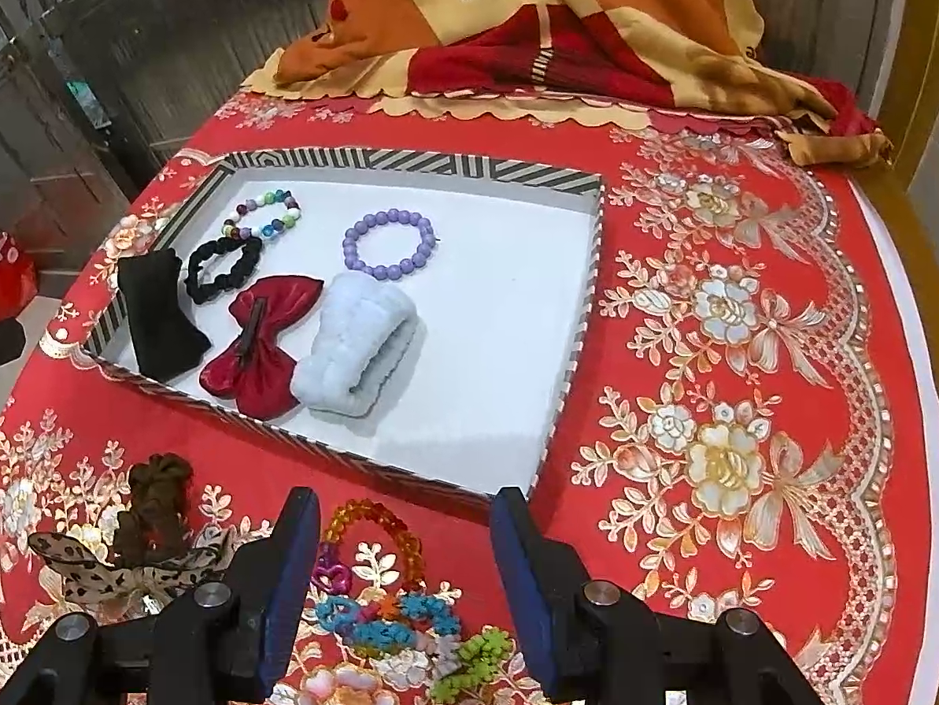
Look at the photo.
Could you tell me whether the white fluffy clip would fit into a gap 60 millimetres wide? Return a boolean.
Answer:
True
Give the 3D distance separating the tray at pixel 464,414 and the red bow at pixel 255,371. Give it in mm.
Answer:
126
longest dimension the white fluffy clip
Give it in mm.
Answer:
78
